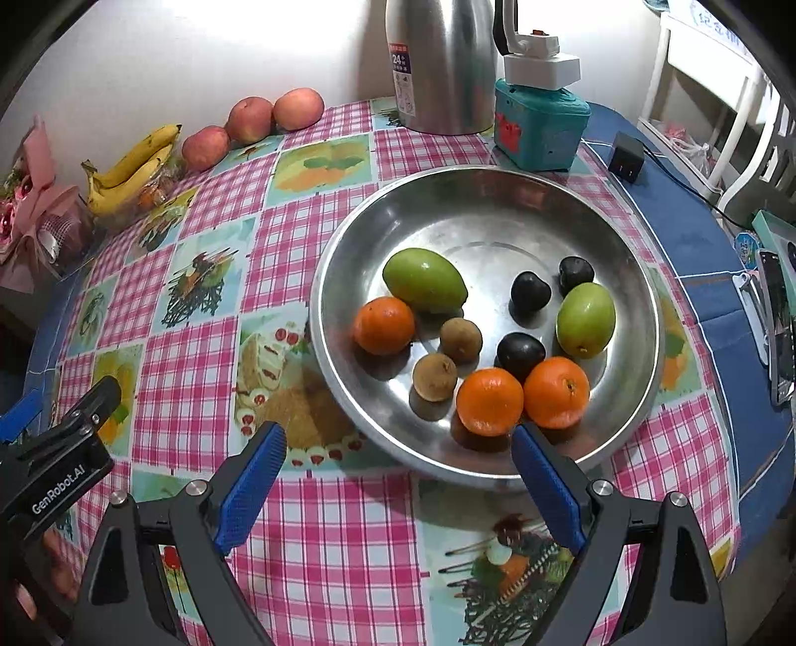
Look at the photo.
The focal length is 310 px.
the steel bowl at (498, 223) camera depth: 0.229 metres
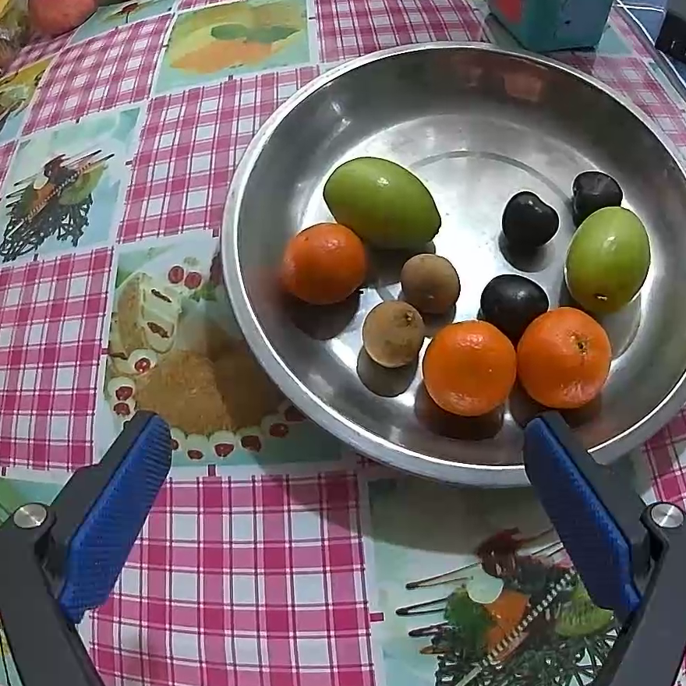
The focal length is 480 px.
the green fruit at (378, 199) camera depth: 0.203 metres
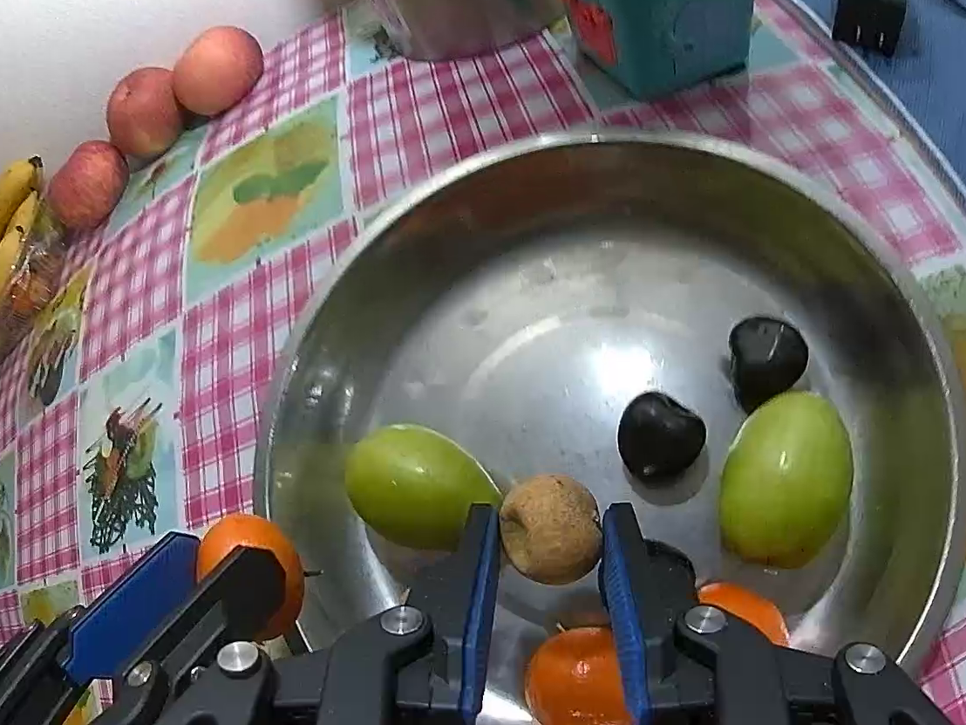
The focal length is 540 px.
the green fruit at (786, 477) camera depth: 0.130 metres
